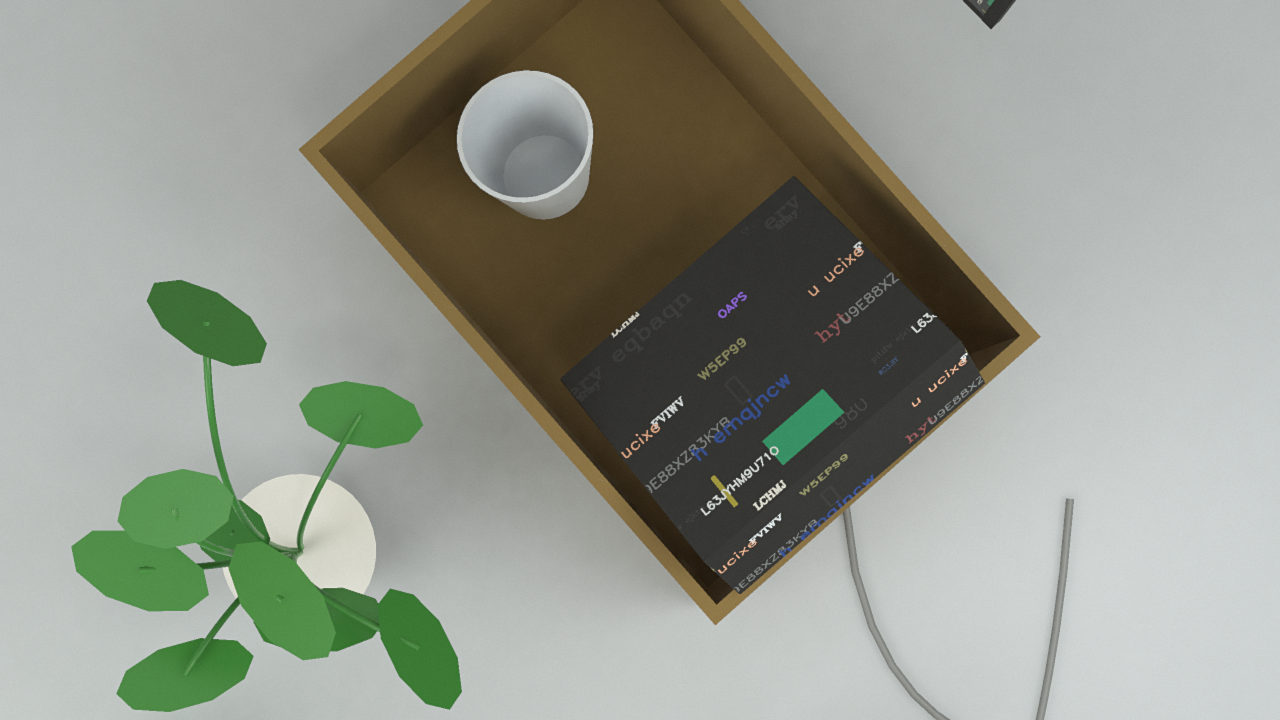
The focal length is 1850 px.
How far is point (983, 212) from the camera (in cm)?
128.4
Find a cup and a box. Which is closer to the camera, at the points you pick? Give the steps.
Cup: at (528, 143), depth ≈ 124.6 cm
Box: at (771, 383), depth ≈ 108.7 cm
Comparison: 108.7 < 124.6
Answer: box
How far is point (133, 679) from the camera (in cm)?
104.6
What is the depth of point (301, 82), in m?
1.293
